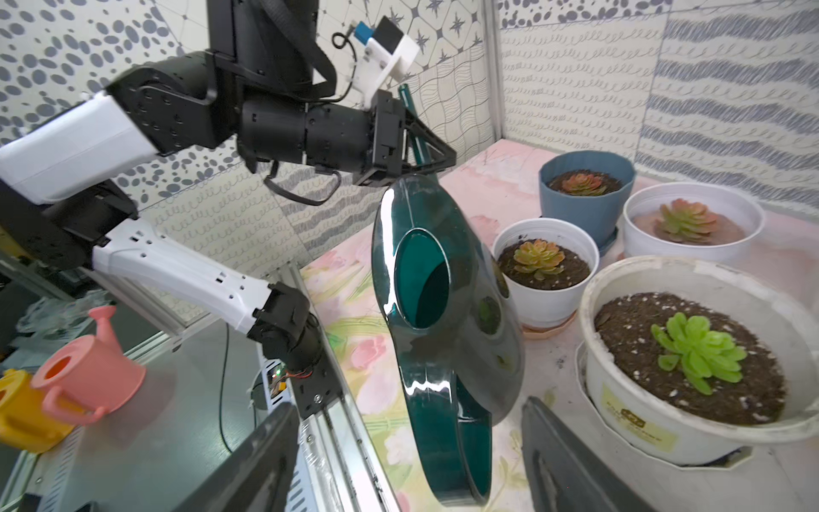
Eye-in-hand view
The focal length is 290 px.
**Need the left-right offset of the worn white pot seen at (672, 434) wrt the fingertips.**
right by 226 mm

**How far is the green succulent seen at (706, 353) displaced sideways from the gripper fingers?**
right by 259 mm

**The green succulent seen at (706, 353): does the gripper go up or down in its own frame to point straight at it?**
down

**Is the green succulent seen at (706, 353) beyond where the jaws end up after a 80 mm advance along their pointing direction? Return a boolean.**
true

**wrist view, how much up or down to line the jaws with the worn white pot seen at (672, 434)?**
down by 152 mm

